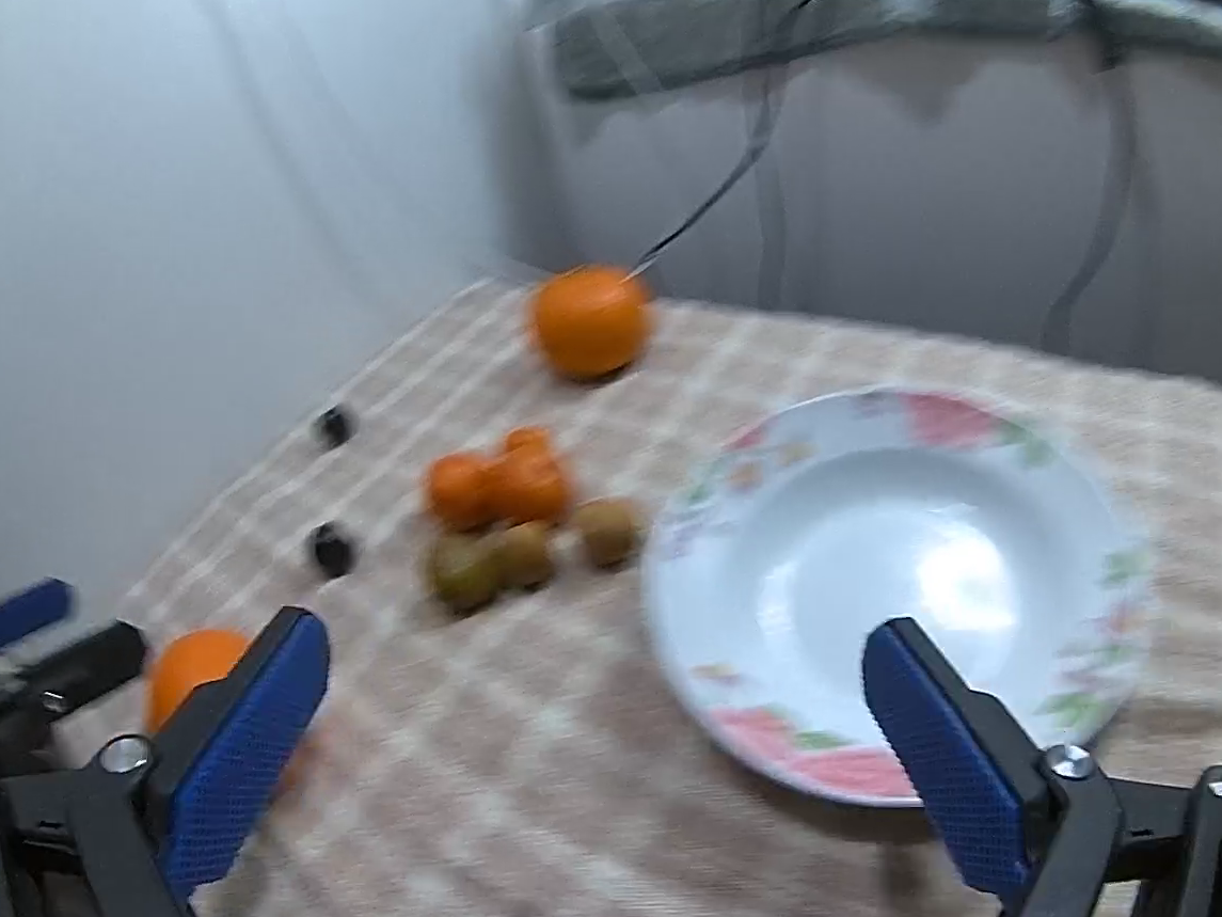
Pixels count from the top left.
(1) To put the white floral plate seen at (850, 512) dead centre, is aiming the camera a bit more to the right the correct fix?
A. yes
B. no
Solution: A
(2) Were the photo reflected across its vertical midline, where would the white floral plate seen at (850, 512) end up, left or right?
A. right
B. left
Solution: B
